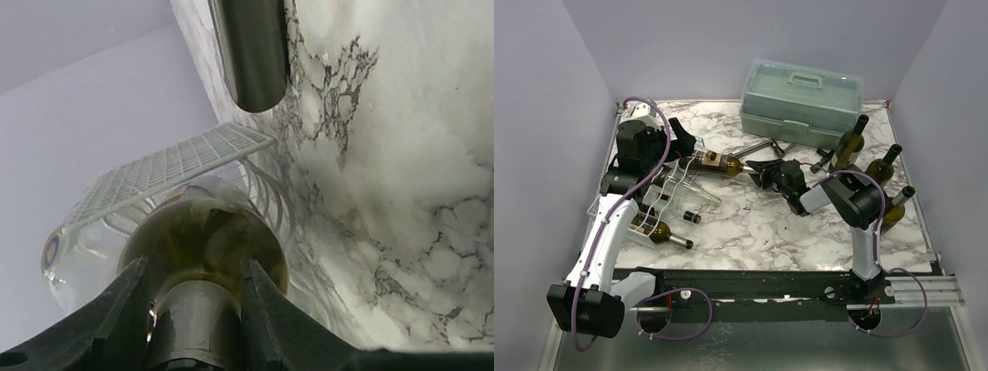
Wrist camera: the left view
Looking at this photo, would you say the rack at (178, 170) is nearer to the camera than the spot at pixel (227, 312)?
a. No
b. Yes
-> a. No
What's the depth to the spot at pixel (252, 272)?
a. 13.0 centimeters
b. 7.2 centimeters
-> a. 13.0 centimeters
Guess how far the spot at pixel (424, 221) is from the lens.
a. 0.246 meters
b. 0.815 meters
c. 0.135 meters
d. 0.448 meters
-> c. 0.135 meters
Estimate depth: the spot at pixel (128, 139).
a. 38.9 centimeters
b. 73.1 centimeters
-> b. 73.1 centimeters
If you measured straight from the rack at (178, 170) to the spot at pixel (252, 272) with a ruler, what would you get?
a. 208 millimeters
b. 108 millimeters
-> a. 208 millimeters
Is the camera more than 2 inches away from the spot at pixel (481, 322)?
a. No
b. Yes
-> b. Yes
